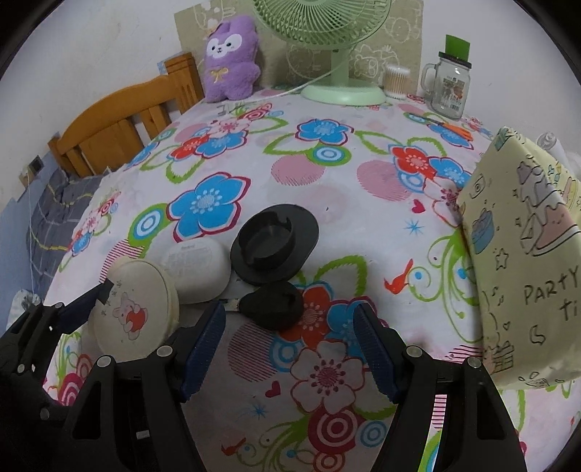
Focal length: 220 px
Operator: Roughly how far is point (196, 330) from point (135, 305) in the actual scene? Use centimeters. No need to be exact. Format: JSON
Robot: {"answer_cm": 6}
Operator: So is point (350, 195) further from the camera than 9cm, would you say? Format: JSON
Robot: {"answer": true}
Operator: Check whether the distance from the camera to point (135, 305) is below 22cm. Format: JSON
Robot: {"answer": true}
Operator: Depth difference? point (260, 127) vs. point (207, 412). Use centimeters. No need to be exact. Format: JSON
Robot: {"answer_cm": 19}
